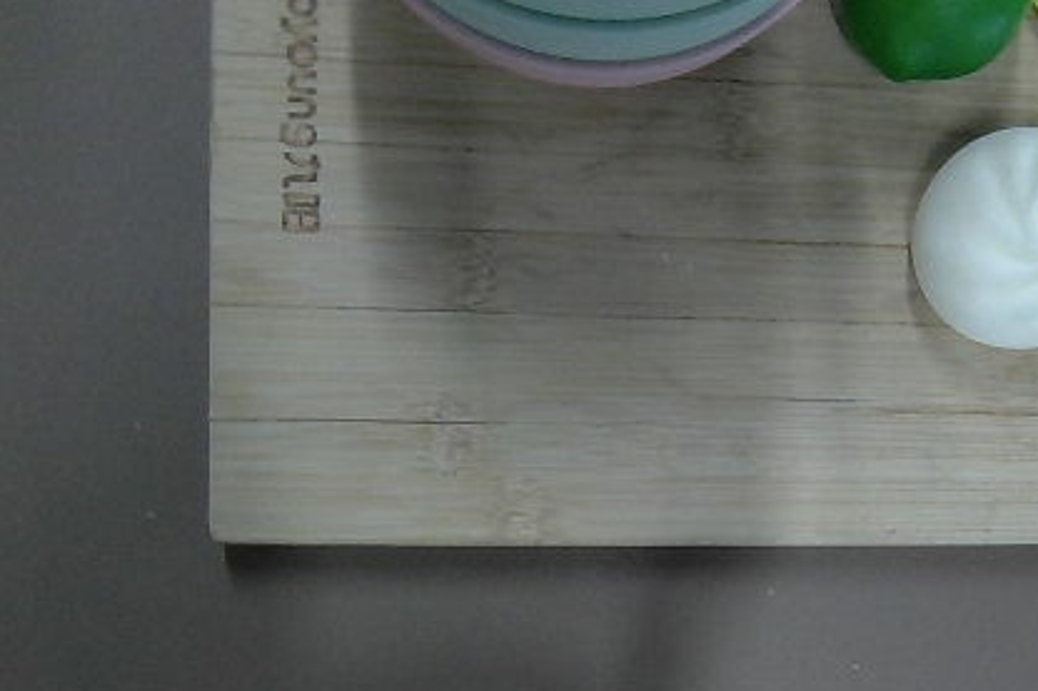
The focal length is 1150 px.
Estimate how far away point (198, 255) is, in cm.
32.5
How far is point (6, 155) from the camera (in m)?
0.320
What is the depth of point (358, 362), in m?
0.315
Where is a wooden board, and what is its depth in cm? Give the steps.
Position in the image: (572, 315)
Endpoints: (778, 28), (778, 542)
Apparent size = 542 - 28 = 514 px
Real size ~ 14.6 cm
Depth = focal length * real size / apparent size = 1150 * 14.6 / 514 = 32.7 cm
